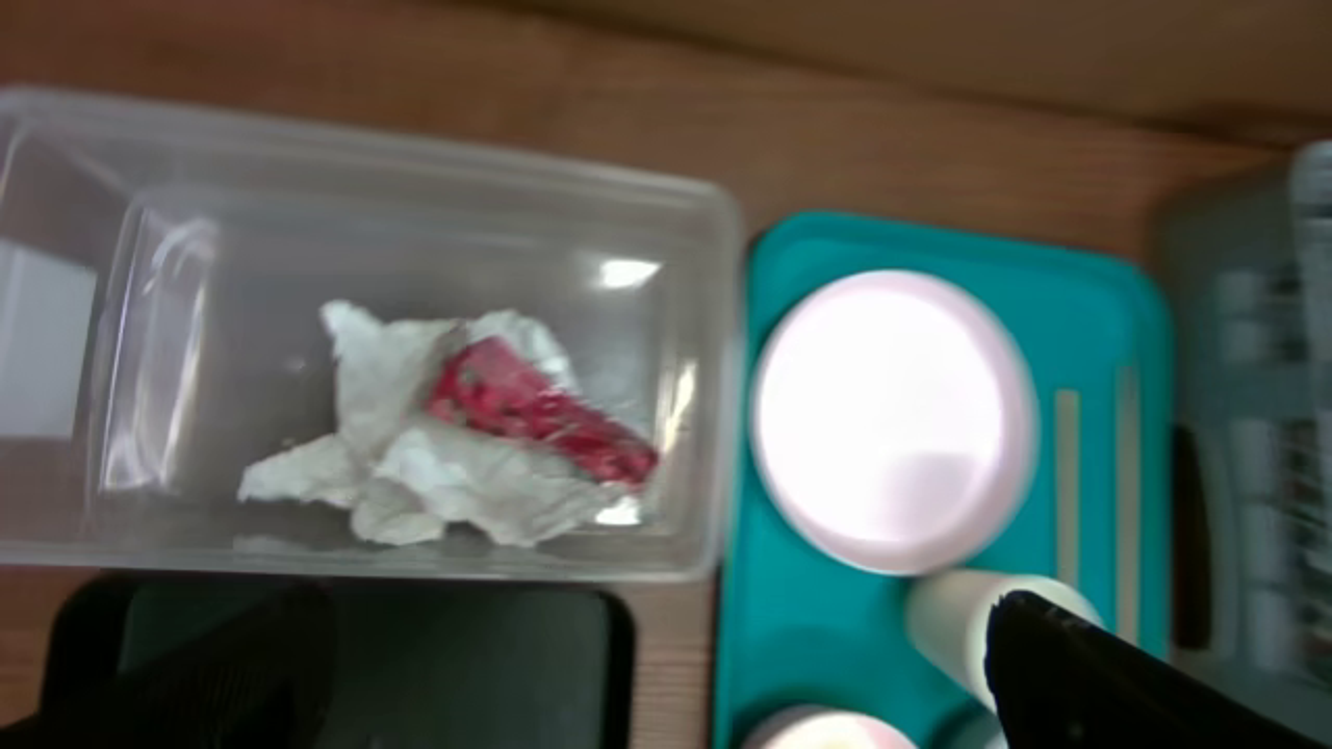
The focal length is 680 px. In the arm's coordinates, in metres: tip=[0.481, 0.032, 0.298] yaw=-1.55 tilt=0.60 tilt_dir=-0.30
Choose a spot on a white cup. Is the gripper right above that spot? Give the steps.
White cup: at (954, 596)
Where the gripper would land: (557, 497)
Gap right in the picture ≈ 0.220 m
Gap up in the picture ≈ -0.056 m
Picture right, in the arm's axes = (cos(yaw), sin(yaw)) = (cos(-1.55), sin(-1.55)) = (0.021, -1.000)
Picture up, in the arm's axes = (-sin(yaw), cos(yaw)) = (1.000, 0.021)
Move = gap right · picture right + gap up · picture up = 0.220 · (0.021, -1.000) + (-0.056) · (1.000, 0.021) = (-0.051, -0.221) m
Goal = tip + move = (0.481, 0.032) + (-0.051, -0.221) = (0.430, -0.189) m
Distance to move = √((-0.051)² + (-0.221)²) = 0.227 m
Lined up (within 0.02 m)? 0.227 ≥ 0.02, so no
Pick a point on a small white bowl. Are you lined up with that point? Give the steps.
Small white bowl: at (895, 394)
Where the gripper would land: (557, 497)
Gap right in the picture ≈ 0.215 m
Gap up in the picture ≈ 0.062 m
Picture right, in the arm's axes = (cos(yaw), sin(yaw)) = (cos(-1.55), sin(-1.55)) = (0.021, -1.000)
Picture up, in the arm's axes = (-sin(yaw), cos(yaw)) = (1.000, 0.021)
Move = gap right · picture right + gap up · picture up = 0.215 · (0.021, -1.000) + 0.062 · (1.000, 0.021) = (0.067, -0.214) m
Goal = tip + move = (0.481, 0.032) + (0.067, -0.214) = (0.548, -0.182) m
Distance to move = √(0.067² + (-0.214)²) = 0.224 m
Lined up (within 0.02 m)? 0.224 ≥ 0.02, so no
